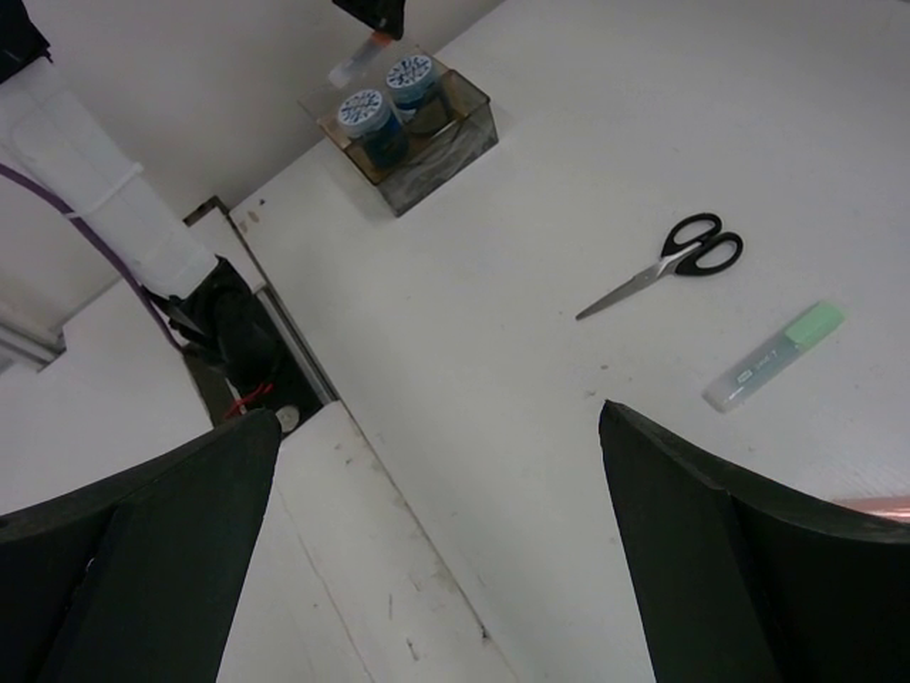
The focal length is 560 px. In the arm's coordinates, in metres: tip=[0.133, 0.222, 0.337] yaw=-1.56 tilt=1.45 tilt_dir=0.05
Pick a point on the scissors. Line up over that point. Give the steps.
Scissors: at (680, 256)
Where the gripper would land: (593, 595)
Gap right in the picture ≈ 0.116 m
Gap up in the picture ≈ 0.272 m
Picture right, in the arm's axes = (cos(yaw), sin(yaw)) = (cos(-1.56), sin(-1.56)) = (0.011, -1.000)
Picture up, in the arm's axes = (-sin(yaw), cos(yaw)) = (1.000, 0.011)
Move = gap right × picture right + gap up × picture up = 0.116 × (0.011, -1.000) + 0.272 × (1.000, 0.011) = (0.273, -0.113) m
New position = tip + move = (0.133, 0.222) + (0.273, -0.113) = (0.406, 0.109) m
Length of the move = √(0.273² + (-0.113)²) = 0.295 m
Lined up already (within 0.02 m)? 0.295 ≥ 0.02, so no
